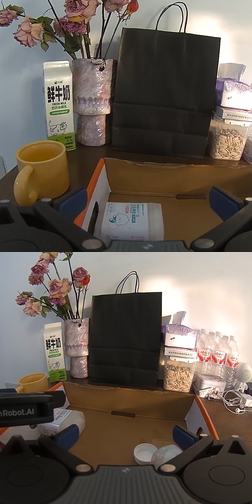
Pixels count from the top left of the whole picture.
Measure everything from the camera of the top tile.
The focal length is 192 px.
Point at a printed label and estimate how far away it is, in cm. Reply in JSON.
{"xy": [132, 220], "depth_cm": 21.9}
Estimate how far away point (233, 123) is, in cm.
45.5
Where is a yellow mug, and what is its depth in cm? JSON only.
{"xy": [40, 170], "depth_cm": 26.6}
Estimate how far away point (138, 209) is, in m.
0.238
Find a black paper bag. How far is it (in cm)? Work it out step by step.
Location: (162, 90)
Edge pixels: (115, 88), (214, 98)
Size in pixels = sqrt((214 - 115)^2 + (98 - 88)^2) = 100 px
Physical size ≈ 25.0 cm
Depth = focal length * physical size / size in pixels = 192 * 25.0 / 100 = 48.0 cm
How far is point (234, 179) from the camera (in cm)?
33.2
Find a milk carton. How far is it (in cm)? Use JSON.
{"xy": [58, 104], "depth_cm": 42.4}
